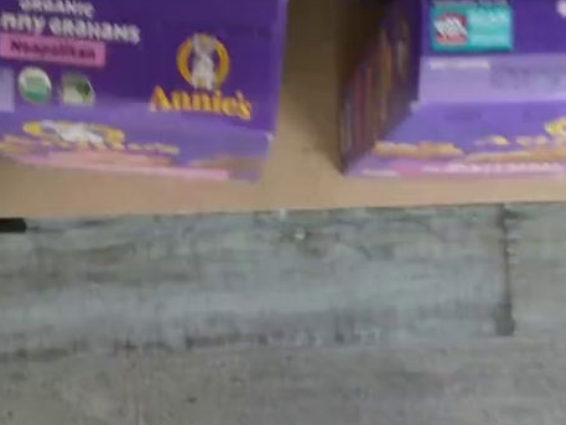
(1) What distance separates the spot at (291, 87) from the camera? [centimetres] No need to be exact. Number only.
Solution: 43
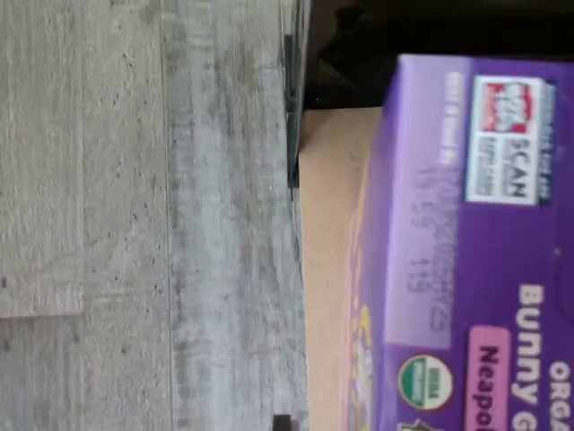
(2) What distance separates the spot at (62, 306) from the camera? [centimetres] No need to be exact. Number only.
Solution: 37
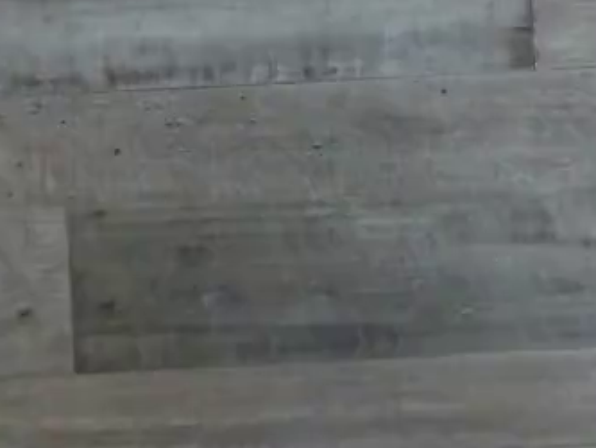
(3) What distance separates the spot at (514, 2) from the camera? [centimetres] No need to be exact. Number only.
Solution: 54
